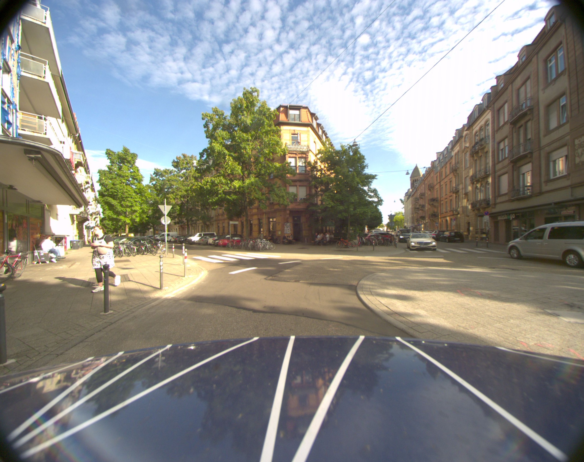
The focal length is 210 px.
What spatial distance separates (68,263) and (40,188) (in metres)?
6.16

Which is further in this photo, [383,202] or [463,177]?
[463,177]

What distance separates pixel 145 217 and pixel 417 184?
7798 cm

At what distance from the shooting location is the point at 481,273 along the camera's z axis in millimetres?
7204

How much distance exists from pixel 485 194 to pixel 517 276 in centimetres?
2471

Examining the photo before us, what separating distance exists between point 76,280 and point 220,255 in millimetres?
8808

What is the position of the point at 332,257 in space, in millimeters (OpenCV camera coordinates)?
(2622, 1568, 13561)

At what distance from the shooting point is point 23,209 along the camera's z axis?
969cm

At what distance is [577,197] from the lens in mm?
12958

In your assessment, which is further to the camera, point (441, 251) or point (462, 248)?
point (462, 248)

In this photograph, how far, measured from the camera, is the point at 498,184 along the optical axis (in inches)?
862

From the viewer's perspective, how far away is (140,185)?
25.9 metres

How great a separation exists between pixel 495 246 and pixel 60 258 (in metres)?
32.5

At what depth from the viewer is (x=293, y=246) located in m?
22.1

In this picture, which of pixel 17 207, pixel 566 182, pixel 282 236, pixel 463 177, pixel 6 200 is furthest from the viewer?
pixel 463 177

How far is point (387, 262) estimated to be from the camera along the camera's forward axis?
34.8ft

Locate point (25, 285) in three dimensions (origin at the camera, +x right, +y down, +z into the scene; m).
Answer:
(-8.72, 1.69, 6.67)

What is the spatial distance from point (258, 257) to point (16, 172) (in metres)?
10.9

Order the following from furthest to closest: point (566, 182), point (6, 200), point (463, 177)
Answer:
point (463, 177) → point (566, 182) → point (6, 200)

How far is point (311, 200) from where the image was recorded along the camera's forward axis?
23580mm

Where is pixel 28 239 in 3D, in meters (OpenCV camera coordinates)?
(-13.23, 0.33, 10.26)

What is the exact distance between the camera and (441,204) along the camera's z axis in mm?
42788

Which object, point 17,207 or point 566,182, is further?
point 566,182
